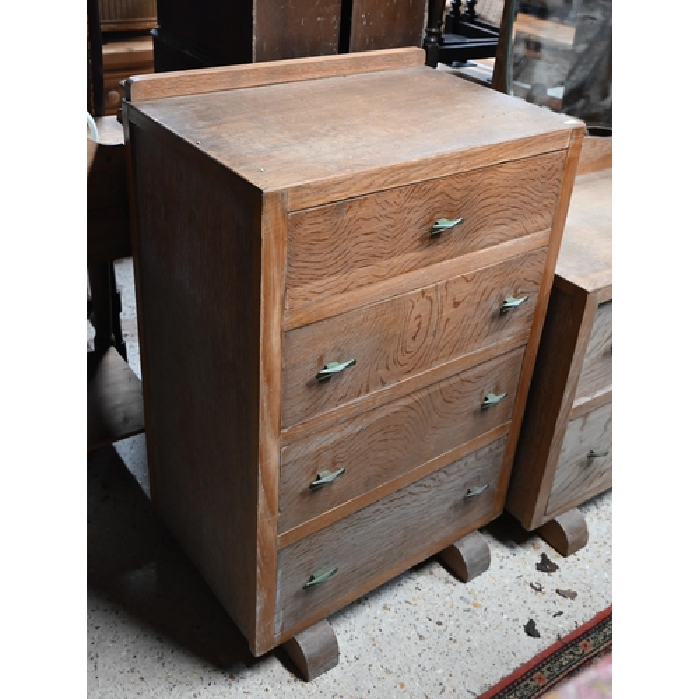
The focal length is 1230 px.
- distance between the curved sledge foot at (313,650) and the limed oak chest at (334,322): 0.72m
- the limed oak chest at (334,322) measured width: 0.70m
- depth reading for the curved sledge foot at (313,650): 2.39m
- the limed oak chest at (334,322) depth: 2.04m
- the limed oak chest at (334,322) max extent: 1.09m
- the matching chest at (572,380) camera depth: 2.48m
